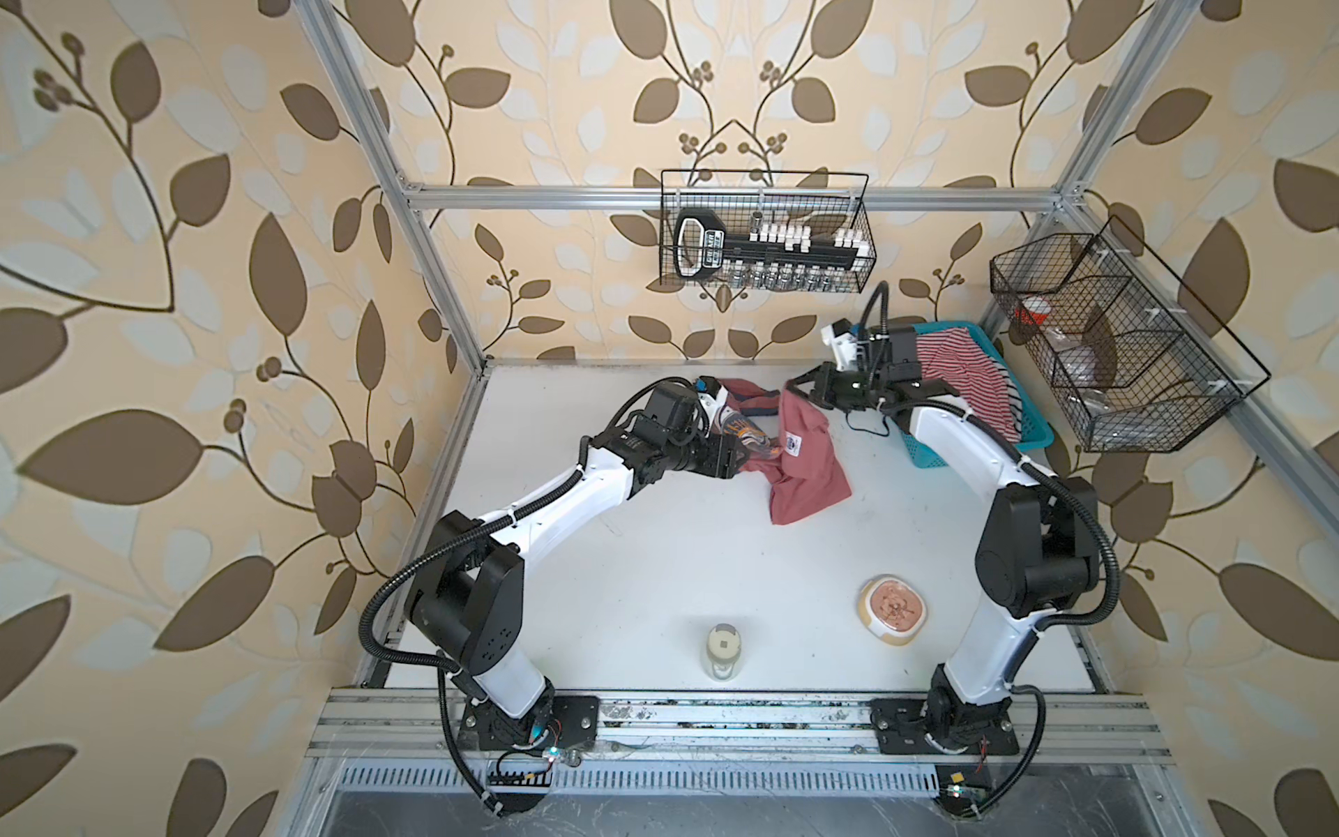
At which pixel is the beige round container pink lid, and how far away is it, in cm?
(893, 609), 84.0 cm
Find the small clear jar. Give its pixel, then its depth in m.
(722, 654), 0.725 m
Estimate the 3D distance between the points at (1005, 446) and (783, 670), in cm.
48.7
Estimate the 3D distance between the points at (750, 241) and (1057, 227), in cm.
58.8
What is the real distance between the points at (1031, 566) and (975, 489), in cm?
9.3
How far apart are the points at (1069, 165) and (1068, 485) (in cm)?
69.6
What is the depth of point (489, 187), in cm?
93.8
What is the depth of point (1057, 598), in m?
0.52
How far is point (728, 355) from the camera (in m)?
1.25
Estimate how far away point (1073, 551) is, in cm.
50.2
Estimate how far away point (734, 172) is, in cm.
91.5
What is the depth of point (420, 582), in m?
0.47
